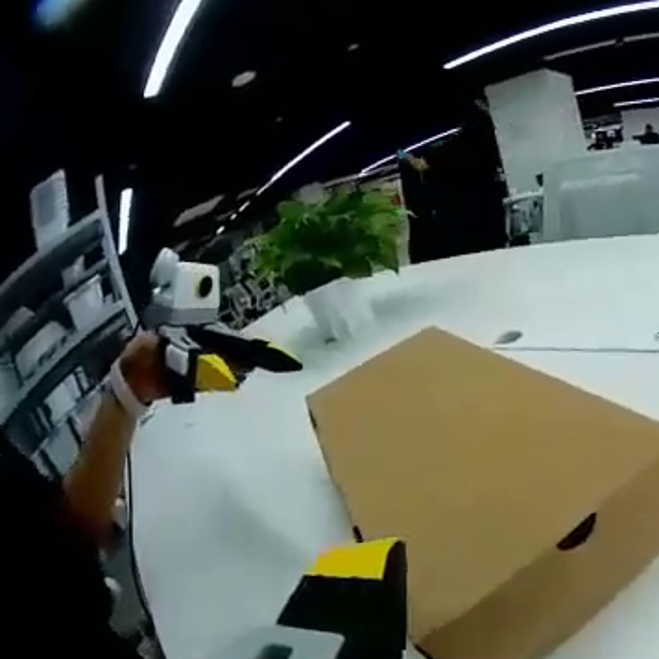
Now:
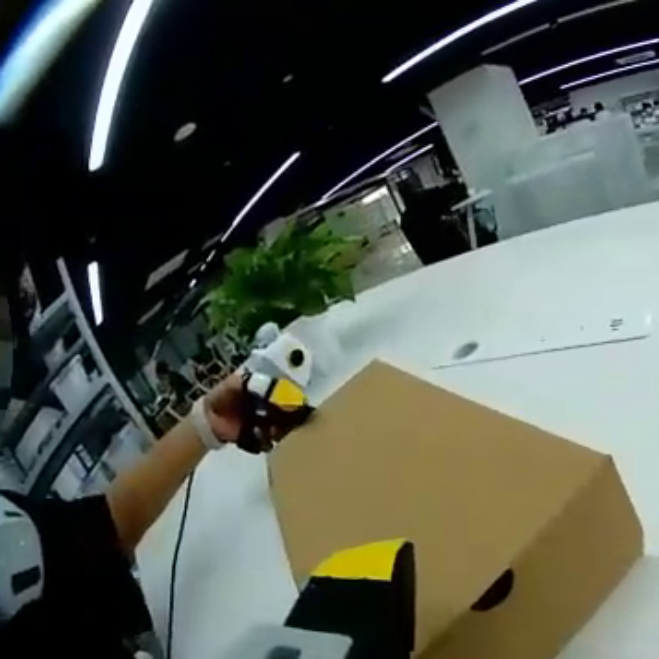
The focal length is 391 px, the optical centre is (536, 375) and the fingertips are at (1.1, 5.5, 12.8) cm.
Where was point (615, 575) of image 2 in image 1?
out of view
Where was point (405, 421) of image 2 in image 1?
[472, 383]
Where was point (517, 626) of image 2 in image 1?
[581, 574]
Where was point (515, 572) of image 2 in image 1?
[597, 517]
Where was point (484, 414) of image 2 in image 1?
[556, 385]
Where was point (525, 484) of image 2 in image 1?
[604, 446]
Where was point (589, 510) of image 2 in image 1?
out of view
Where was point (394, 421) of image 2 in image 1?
[459, 382]
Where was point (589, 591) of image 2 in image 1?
[642, 551]
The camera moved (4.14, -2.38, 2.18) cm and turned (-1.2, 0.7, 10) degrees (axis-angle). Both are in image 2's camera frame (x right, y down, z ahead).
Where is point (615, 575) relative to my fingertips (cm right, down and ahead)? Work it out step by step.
Match in image 1: out of view, so can't triangulate
Depth by eye ≈ 18.2 cm
Right of the camera ≈ 4.1 cm
Down from the camera ≈ 10.4 cm
Offset = (right, down, depth) - fingertips = (4.1, 10.4, 18.2) - (1.1, 5.5, 12.8) = (3.0, 4.9, 5.4) cm
Between the fingers? no
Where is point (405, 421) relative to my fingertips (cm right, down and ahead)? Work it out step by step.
Match in image 1: (472, 383)
Lens distortion: too large to triangulate
Depth by eye ≈ 25.0 cm
Right of the camera ≈ -8.8 cm
Down from the camera ≈ 3.1 cm
Offset = (right, down, depth) - fingertips = (-8.8, 3.1, 25.0) - (1.1, 5.5, 12.8) = (-9.9, -2.4, 12.2) cm
Between the fingers? no
